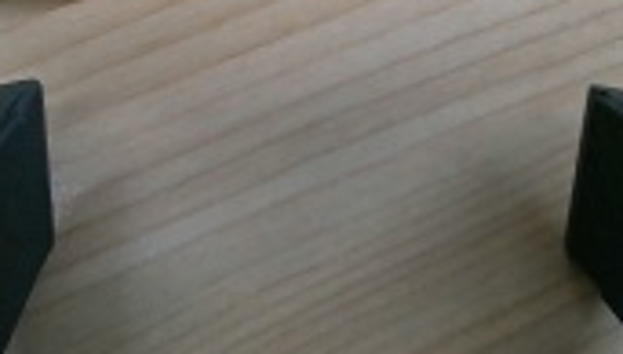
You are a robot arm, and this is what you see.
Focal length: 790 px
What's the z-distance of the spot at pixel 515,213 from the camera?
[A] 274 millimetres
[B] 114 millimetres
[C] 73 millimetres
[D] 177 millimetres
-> B
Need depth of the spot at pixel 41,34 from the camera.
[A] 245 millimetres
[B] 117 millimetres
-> B
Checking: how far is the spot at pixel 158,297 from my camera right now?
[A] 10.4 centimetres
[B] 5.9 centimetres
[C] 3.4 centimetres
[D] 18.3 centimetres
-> A
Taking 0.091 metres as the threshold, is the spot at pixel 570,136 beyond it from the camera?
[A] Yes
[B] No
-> A
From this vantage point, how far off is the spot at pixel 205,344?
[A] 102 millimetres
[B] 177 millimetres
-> A
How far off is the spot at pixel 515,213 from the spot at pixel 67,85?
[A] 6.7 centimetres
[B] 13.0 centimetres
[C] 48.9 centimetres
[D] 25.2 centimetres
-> A
